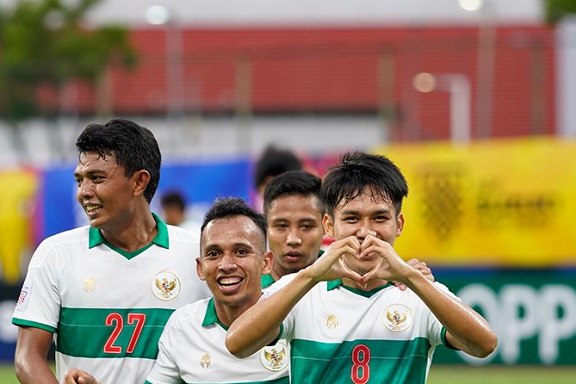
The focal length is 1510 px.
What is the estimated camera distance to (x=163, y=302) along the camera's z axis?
6006mm

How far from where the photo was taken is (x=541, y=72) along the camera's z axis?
78.6 ft

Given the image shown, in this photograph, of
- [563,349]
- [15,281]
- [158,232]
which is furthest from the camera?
[15,281]

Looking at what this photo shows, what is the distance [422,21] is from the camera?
55.3m

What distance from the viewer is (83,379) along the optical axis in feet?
17.4

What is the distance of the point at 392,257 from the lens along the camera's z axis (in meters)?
4.93

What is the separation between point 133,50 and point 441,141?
9.24 m

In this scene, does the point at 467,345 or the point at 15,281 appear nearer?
the point at 467,345

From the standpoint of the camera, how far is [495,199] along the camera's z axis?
19785mm

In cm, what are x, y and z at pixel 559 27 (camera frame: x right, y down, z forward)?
(852, -518, 4768)

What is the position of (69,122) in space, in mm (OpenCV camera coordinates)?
(-4218, -1338, 28983)

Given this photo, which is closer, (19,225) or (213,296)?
(213,296)

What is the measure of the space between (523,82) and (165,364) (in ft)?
139

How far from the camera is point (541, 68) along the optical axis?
951 inches

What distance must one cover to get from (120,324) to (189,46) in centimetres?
4903

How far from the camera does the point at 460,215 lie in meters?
20.1

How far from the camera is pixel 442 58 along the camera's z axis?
4863cm

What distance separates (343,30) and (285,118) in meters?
13.4

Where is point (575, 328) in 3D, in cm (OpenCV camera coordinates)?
(363, 172, 1910)

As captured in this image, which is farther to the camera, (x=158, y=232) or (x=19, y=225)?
(x=19, y=225)

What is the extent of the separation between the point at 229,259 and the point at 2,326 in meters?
18.3

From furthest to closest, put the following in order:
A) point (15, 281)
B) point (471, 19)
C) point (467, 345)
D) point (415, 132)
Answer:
point (471, 19) → point (415, 132) → point (15, 281) → point (467, 345)

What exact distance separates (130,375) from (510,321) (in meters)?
14.2
